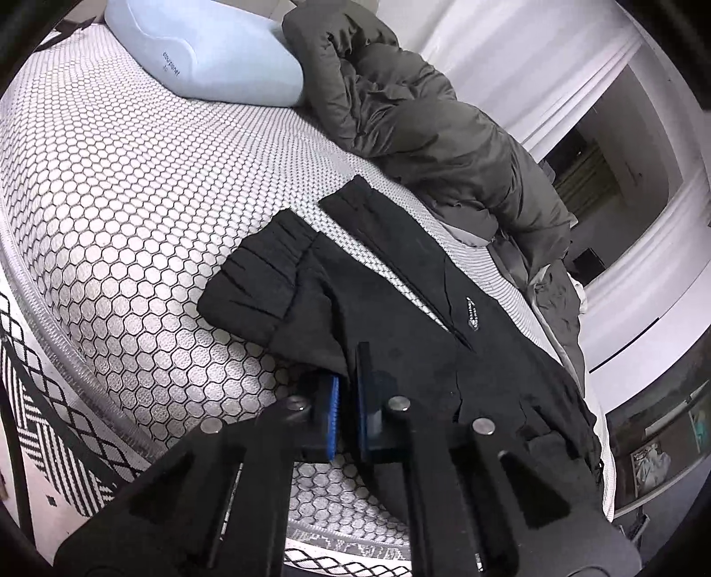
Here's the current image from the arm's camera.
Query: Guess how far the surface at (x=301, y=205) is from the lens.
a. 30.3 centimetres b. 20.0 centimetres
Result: a
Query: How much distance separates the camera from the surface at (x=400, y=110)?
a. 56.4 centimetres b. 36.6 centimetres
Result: a
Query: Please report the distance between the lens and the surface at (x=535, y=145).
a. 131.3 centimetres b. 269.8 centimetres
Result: a
